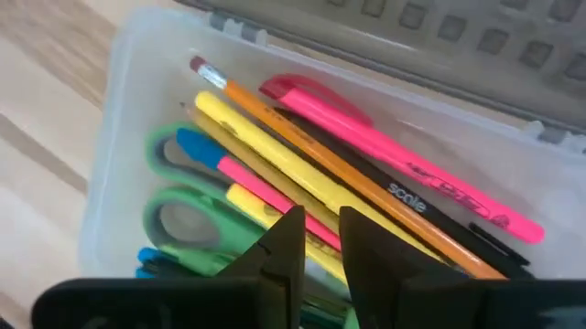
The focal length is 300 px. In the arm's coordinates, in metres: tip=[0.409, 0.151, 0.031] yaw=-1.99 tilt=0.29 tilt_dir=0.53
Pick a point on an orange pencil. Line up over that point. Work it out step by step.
Orange pencil: at (302, 138)
Spot straight below the gripper: (331, 194)
Gap right in the image ≈ -0.014 m
Gap up in the image ≈ 0.024 m
Image right, in the arm's axes = (cos(yaw), sin(yaw)) = (cos(-1.99), sin(-1.99)) = (-0.407, -0.913)
Image up, in the arm's axes = (-sin(yaw), cos(yaw)) = (0.913, -0.407)
Move = gap right · image right + gap up · image up = -0.014 · (-0.407, -0.913) + 0.024 · (0.913, -0.407) = (0.028, 0.003) m
Goal = tip + move = (0.409, 0.151) + (0.028, 0.003) = (0.437, 0.154) m
Distance to move = √(0.028² + 0.003²) = 0.028 m
Lined up already (within 0.02 m)? 0.028 ≥ 0.02, so no
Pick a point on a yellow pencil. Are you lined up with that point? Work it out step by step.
Yellow pencil: at (247, 138)
Spot straight below the gripper: (331, 194)
Gap right in the image ≈ -0.041 m
Gap up in the image ≈ 0.025 m
Image right, in the arm's axes = (cos(yaw), sin(yaw)) = (cos(-1.99), sin(-1.99)) = (-0.407, -0.913)
Image up, in the arm's axes = (-sin(yaw), cos(yaw)) = (0.913, -0.407)
Move = gap right · image right + gap up · image up = -0.041 · (-0.407, -0.913) + 0.025 · (0.913, -0.407) = (0.040, 0.027) m
Goal = tip + move = (0.409, 0.151) + (0.040, 0.027) = (0.449, 0.178) m
Distance to move = √(0.040² + 0.027²) = 0.048 m
Lined up (within 0.02 m)? 0.048 ≥ 0.02, so no
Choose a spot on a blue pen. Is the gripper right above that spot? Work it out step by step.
Blue pen: at (198, 146)
Spot straight below the gripper: (331, 194)
Gap right in the image ≈ -0.070 m
Gap up in the image ≈ 0.019 m
Image right, in the arm's axes = (cos(yaw), sin(yaw)) = (cos(-1.99), sin(-1.99)) = (-0.407, -0.913)
Image up, in the arm's axes = (-sin(yaw), cos(yaw)) = (0.913, -0.407)
Move = gap right · image right + gap up · image up = -0.070 · (-0.407, -0.913) + 0.019 · (0.913, -0.407) = (0.046, 0.056) m
Goal = tip + move = (0.409, 0.151) + (0.046, 0.056) = (0.455, 0.207) m
Distance to move = √(0.046² + 0.056²) = 0.072 m
Lined up (within 0.02 m)? 0.072 ≥ 0.02, so no
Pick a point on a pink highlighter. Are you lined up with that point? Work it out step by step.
Pink highlighter: at (396, 156)
Spot straight below the gripper: (331, 194)
Gap right in the image ≈ 0.028 m
Gap up in the image ≈ 0.018 m
Image right, in the arm's axes = (cos(yaw), sin(yaw)) = (cos(-1.99), sin(-1.99)) = (-0.407, -0.913)
Image up, in the arm's axes = (-sin(yaw), cos(yaw)) = (0.913, -0.407)
Move = gap right · image right + gap up · image up = 0.028 · (-0.407, -0.913) + 0.018 · (0.913, -0.407) = (0.005, -0.033) m
Goal = tip + move = (0.409, 0.151) + (0.005, -0.033) = (0.414, 0.118) m
Distance to move = √(0.005² + (-0.033)²) = 0.033 m
Lined up (within 0.02 m)? 0.033 ≥ 0.02, so no
